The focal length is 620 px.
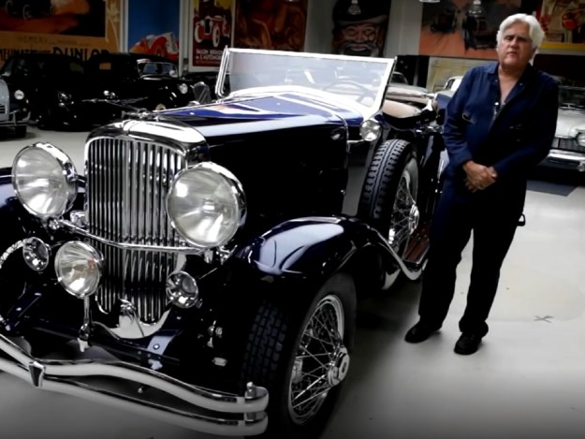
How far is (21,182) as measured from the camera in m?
2.31

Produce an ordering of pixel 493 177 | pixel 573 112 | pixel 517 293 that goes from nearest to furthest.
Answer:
pixel 493 177, pixel 517 293, pixel 573 112

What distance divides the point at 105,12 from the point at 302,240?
12.7 metres

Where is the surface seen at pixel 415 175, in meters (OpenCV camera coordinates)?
(0.72, -0.26, 3.76)

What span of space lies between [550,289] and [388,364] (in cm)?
175

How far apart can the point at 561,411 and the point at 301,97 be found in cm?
194

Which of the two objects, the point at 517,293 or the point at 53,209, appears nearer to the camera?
the point at 53,209

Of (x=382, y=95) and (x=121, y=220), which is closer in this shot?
(x=121, y=220)

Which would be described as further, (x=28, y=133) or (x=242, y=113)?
(x=28, y=133)

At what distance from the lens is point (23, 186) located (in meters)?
2.30

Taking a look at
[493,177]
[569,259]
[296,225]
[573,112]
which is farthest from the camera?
[573,112]

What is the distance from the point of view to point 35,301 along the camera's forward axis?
7.51ft

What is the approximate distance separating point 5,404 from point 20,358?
0.53m

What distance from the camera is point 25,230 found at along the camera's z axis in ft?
8.32

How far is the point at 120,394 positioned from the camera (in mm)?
1857

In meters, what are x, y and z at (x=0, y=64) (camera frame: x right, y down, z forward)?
(-5.59, -2.98, 11.59)

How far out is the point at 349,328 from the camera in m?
2.36

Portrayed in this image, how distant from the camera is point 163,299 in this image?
224 centimetres

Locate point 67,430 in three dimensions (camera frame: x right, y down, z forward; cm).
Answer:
(-82, 77, 223)

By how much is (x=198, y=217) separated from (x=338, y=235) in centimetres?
48

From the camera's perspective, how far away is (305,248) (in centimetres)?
201

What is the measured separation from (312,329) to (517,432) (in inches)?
37.6

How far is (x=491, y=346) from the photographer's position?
3243mm
